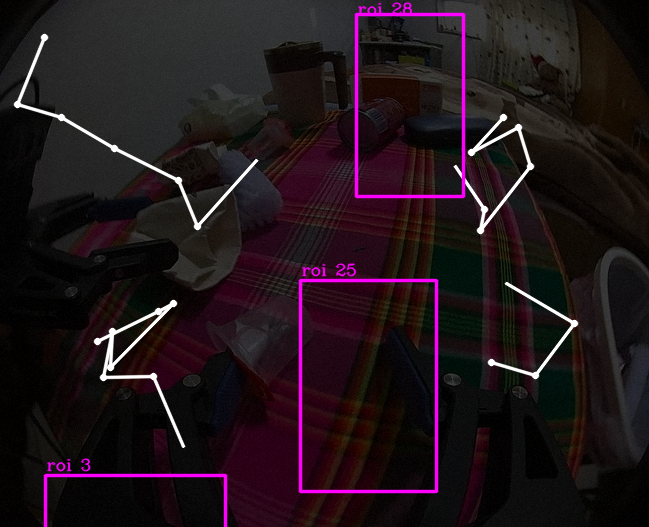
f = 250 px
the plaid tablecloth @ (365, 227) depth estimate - 17.4 cm
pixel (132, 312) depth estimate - 15.1 cm
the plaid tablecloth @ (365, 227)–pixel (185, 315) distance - 13.7 cm
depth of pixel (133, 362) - 12.5 cm
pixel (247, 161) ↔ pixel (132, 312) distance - 16.6 cm
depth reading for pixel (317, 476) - 8.3 cm
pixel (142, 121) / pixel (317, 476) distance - 137.7 cm
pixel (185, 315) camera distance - 14.6 cm
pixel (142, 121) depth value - 81.9 cm
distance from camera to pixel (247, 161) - 21.3 cm
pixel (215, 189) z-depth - 15.6 cm
